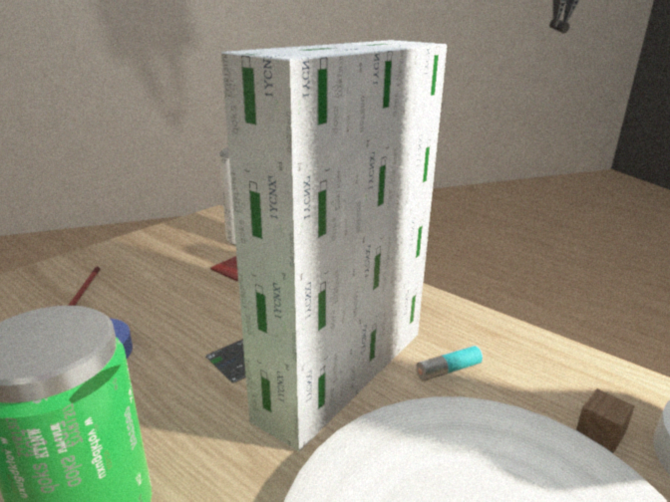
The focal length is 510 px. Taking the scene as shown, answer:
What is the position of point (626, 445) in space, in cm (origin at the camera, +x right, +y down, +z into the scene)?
(23.7, 15.8, 40.9)

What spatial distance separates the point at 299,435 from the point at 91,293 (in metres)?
0.354

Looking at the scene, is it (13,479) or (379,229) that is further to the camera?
(379,229)

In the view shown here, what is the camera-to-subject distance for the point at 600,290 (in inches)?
92.70

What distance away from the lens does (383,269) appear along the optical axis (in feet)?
1.434

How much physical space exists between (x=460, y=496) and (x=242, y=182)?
265 mm

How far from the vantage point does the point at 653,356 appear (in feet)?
6.256

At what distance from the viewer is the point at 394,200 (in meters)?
0.419

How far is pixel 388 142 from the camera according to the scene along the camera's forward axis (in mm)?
386

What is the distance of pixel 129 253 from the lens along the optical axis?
71.5 cm

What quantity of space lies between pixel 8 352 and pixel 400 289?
0.306m

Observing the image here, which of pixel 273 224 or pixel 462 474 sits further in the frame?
pixel 462 474

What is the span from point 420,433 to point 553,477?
0.101 m

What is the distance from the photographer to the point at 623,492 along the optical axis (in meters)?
0.353

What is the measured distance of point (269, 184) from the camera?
1.049ft

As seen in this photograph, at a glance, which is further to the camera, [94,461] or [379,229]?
[379,229]

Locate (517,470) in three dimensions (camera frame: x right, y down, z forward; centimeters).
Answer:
(13.7, 16.5, 38.1)
